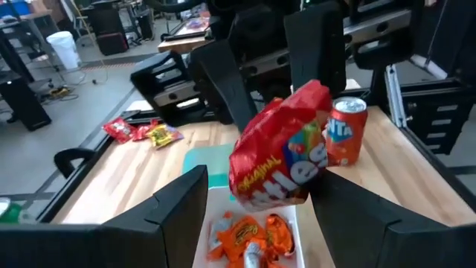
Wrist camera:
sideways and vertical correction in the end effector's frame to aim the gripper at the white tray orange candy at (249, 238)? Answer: Right: 0.3 cm; down: 19.8 cm.
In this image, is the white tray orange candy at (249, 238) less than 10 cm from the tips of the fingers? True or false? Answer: False.
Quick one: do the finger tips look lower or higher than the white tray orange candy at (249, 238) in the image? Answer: Higher.
